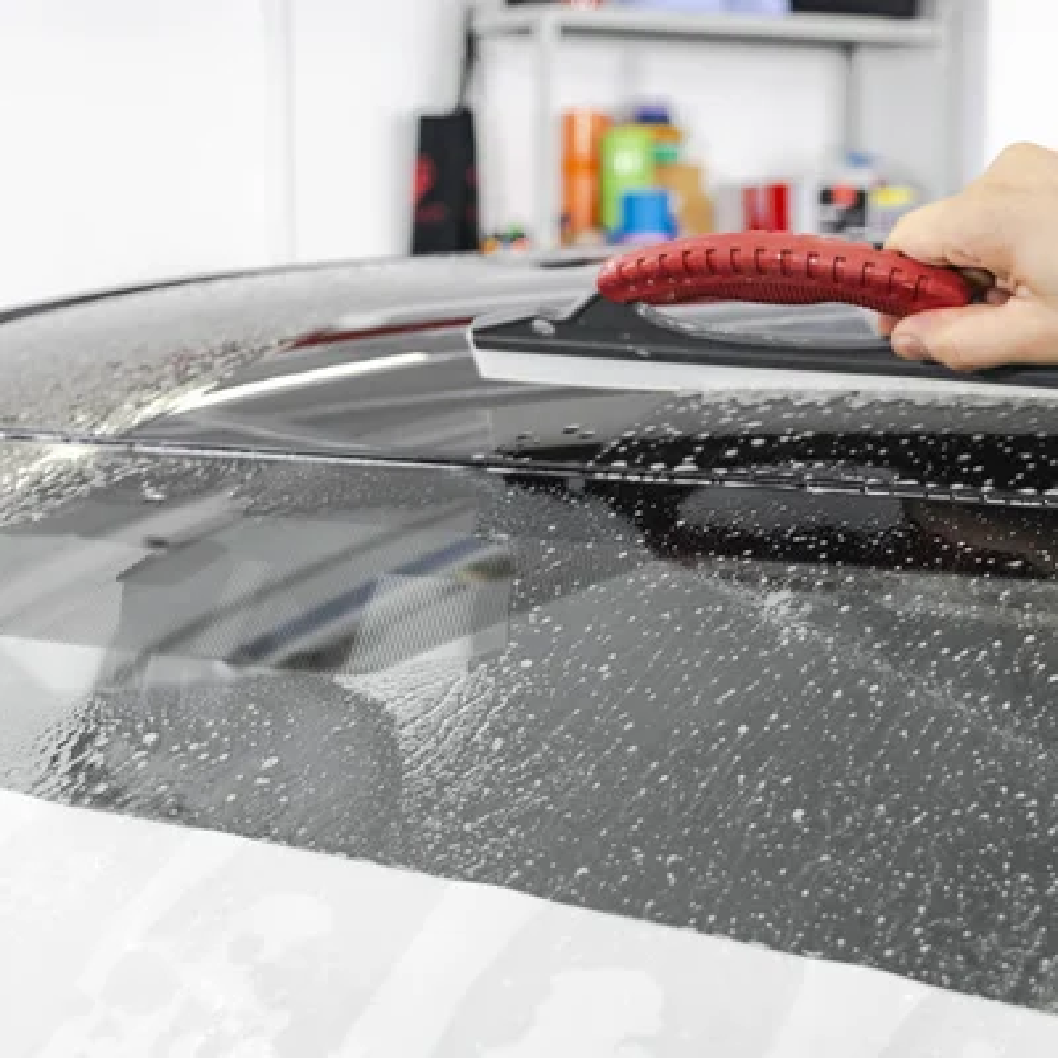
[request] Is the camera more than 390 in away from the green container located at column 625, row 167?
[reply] nope
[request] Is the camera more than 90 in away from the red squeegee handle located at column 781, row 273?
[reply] nope
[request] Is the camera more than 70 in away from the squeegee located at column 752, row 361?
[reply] nope
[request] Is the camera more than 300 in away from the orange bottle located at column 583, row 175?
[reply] nope
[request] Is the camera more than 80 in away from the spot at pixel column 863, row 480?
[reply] nope
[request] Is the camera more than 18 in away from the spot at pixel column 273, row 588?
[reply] yep
